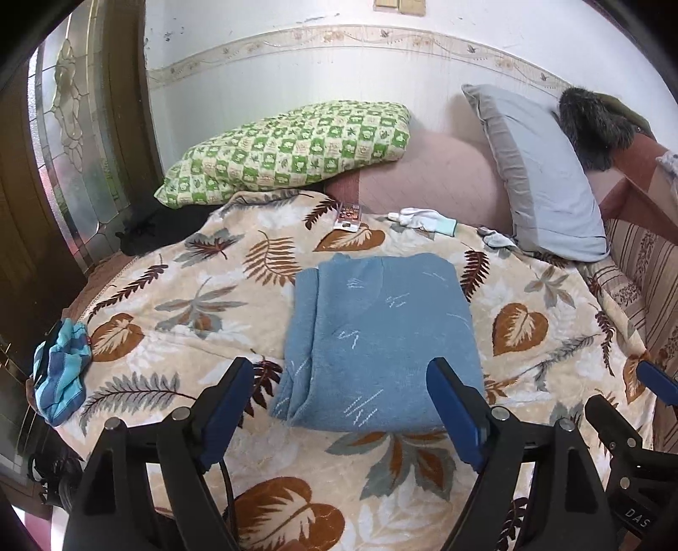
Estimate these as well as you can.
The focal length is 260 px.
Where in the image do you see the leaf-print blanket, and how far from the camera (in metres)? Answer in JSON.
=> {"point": [521, 326], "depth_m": 0.407}
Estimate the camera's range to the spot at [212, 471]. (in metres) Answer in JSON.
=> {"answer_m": 0.227}
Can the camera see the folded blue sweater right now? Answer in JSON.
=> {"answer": true}
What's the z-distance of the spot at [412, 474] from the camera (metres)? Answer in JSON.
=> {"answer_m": 0.238}
